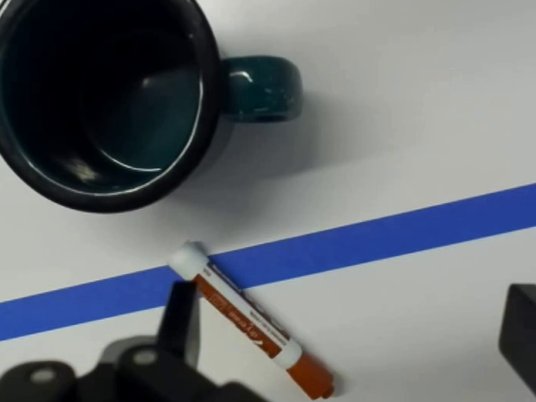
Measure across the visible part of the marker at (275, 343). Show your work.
Actual size ≈ 12.4 cm
Edge pixels: (177, 250), (330, 395)
Apparent size = √((330 − 177)² + (395 − 250)²) = 211 px
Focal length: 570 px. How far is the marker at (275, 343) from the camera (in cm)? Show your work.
Distance from the camera = focal length × actual size ÷ apparent size = 570 × 12.4 ÷ 211 = 33.5 cm
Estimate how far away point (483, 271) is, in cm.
31.9
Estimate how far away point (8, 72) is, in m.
0.238
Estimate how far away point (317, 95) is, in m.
0.311
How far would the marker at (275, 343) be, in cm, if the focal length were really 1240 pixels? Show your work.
Distance from the camera = focal length × actual size ÷ apparent size = 1240 × 12.4 ÷ 211 = 72.9 cm
